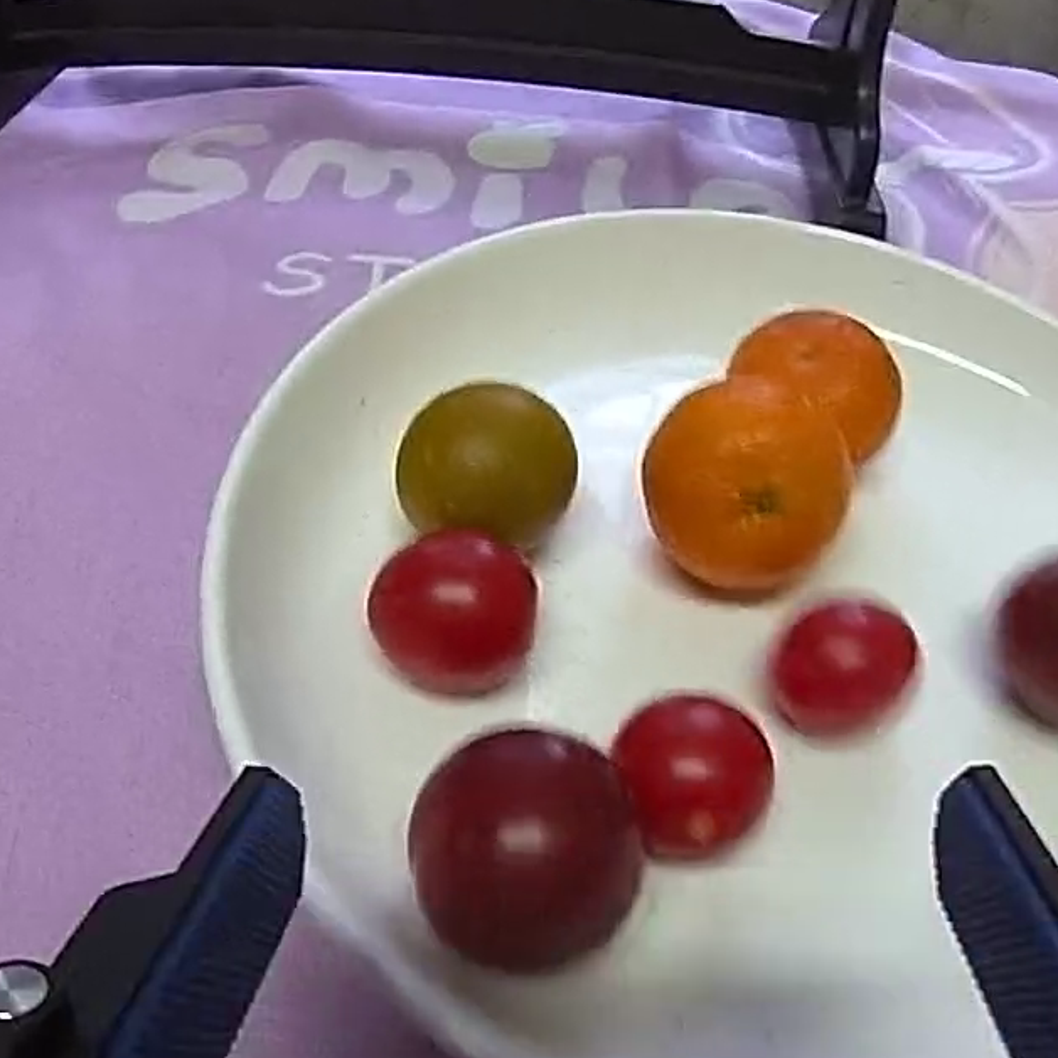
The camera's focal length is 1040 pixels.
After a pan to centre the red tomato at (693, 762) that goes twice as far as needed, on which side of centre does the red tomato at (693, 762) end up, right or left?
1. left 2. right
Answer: 1
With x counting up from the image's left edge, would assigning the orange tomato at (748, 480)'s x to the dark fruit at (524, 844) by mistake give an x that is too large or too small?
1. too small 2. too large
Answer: 2
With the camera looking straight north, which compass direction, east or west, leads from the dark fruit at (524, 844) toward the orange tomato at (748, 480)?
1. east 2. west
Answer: 1
